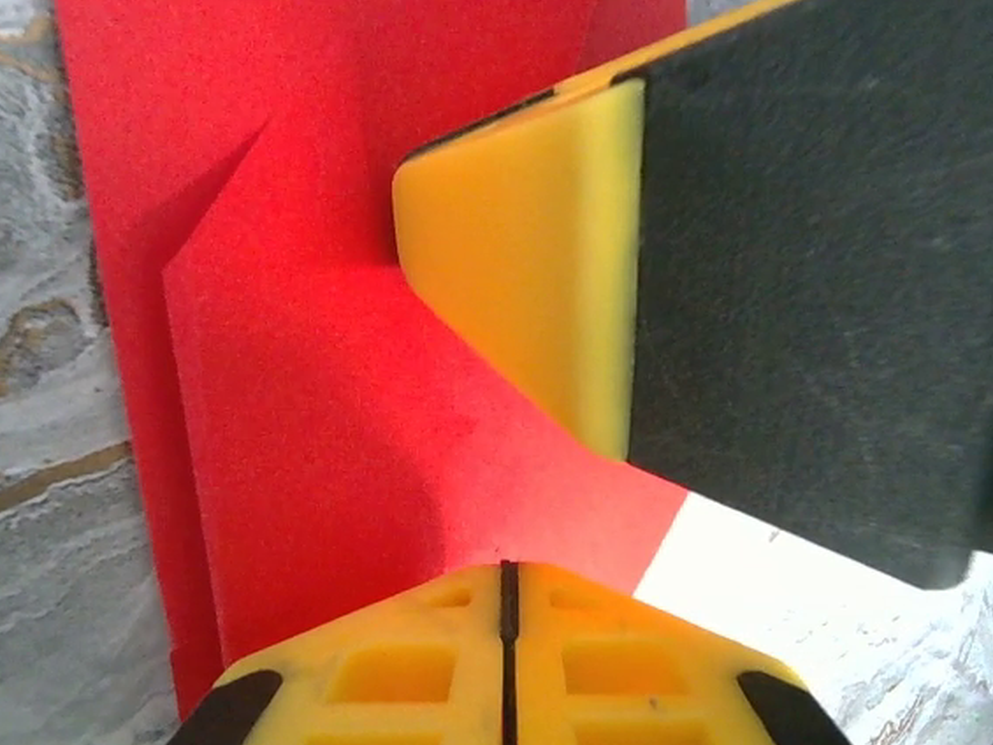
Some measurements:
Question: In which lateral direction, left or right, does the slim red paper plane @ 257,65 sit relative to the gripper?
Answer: Left

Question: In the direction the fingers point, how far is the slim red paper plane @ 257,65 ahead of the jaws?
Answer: 1.2 centimeters

